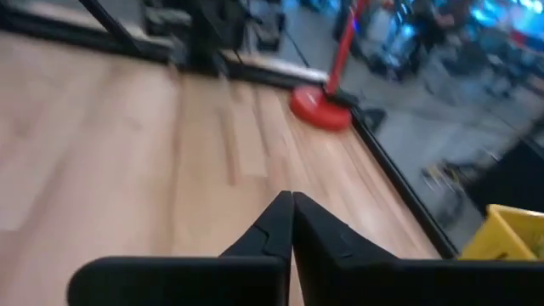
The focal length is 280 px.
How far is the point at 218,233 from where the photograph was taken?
325mm

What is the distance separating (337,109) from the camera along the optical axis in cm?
63.6

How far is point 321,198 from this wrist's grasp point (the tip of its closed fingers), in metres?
0.33

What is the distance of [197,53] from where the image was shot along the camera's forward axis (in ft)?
1.96

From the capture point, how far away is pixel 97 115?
1.343 ft

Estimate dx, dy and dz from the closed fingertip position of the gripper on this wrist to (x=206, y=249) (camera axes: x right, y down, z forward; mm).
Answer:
(-81, 86, 195)

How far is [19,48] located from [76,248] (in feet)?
1.39

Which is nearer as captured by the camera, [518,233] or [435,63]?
[518,233]

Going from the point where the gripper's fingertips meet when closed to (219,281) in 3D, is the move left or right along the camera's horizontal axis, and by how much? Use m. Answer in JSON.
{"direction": "left", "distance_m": 0.017}

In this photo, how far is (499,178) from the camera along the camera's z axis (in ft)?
6.71

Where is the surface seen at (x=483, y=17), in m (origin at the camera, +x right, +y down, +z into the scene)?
(3.071, -1.985, 3.928)

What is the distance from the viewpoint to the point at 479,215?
2.11 meters

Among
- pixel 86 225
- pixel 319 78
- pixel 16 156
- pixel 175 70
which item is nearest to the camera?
pixel 86 225

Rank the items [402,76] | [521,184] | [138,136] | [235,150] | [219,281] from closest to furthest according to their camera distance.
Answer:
1. [219,281]
2. [138,136]
3. [235,150]
4. [521,184]
5. [402,76]

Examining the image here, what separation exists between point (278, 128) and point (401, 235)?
28.3cm

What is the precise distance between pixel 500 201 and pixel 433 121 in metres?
1.62

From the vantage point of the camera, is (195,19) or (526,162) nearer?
(195,19)

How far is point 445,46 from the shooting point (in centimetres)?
416.2

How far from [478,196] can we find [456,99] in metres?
2.63

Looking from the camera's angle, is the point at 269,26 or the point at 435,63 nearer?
the point at 269,26

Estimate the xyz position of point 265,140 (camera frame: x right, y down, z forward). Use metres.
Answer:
(-0.008, -0.026, 0.498)

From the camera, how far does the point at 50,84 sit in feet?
1.40

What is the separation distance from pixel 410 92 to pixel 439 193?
7.548 feet

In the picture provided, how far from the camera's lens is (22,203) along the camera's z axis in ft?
0.91

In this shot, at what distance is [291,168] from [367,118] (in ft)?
0.99

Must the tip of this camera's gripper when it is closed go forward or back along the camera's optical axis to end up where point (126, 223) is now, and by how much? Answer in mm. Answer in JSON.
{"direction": "forward", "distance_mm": 188}

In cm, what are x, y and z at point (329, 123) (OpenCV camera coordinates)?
(12.7, -6.8, 59.3)
